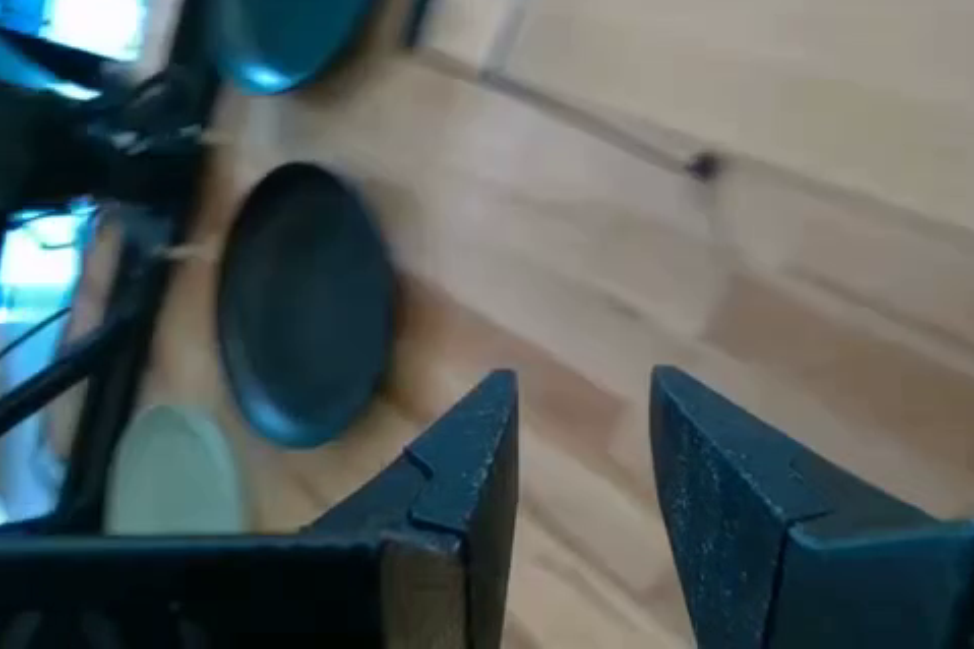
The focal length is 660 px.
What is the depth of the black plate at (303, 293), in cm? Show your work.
True size: about 19.5 cm
Edge pixels: (306, 163), (306, 446)
Size in the image = 446 - 163 = 283 px
Distance from the camera = focal length * true size / size in the image = 660 * 19.5 / 283 = 45.5 cm
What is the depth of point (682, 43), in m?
0.324
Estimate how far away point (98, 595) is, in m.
0.034
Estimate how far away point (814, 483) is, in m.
0.067
